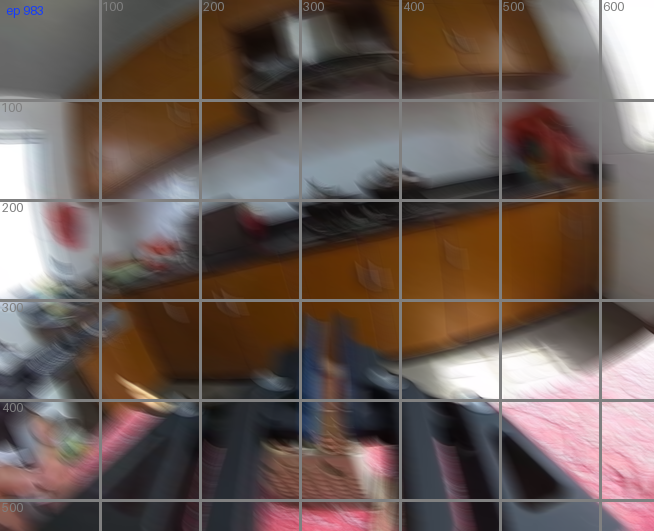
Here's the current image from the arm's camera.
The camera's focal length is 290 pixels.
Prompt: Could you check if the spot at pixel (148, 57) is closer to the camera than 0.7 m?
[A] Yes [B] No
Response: [B]

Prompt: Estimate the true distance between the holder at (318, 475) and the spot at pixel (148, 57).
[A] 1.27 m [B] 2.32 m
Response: [B]

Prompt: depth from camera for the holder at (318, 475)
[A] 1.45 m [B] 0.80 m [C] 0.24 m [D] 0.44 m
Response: [C]

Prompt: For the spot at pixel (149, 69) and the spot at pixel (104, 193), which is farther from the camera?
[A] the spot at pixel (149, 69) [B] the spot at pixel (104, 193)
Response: [B]

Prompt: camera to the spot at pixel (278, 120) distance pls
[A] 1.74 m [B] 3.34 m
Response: [A]

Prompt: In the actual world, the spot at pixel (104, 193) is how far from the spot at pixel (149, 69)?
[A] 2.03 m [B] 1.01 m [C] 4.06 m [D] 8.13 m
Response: [B]

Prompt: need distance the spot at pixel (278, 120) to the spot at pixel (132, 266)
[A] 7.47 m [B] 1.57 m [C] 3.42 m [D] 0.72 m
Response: [B]

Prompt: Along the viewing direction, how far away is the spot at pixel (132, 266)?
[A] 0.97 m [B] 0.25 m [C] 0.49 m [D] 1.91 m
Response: [D]

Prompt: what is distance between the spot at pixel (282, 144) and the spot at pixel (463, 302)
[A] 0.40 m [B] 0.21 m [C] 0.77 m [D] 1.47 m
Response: [D]

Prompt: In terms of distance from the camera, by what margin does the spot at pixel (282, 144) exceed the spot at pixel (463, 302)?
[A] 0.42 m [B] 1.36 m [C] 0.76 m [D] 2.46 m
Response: [A]

